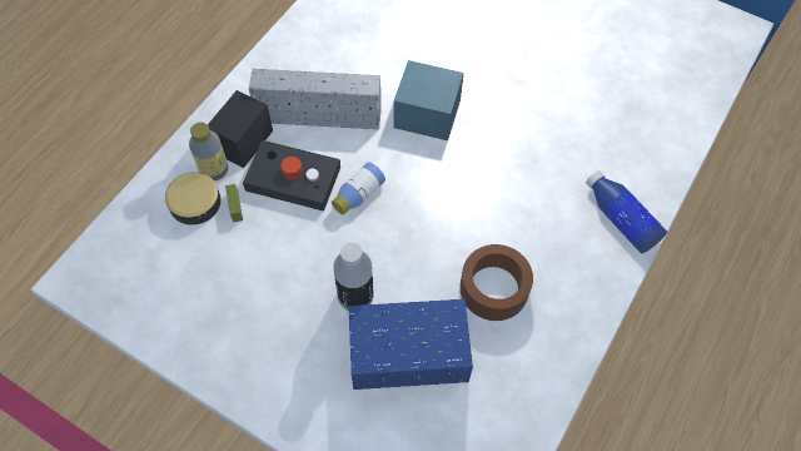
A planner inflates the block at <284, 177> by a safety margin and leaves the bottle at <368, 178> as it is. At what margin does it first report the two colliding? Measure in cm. 1 cm
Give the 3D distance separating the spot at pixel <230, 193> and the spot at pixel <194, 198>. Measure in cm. 6 cm
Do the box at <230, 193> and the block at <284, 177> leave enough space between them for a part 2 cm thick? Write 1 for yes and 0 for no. 0
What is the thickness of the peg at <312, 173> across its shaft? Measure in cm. 2 cm
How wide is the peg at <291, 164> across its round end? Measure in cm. 3 cm
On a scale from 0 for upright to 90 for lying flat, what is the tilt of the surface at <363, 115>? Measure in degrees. 0°
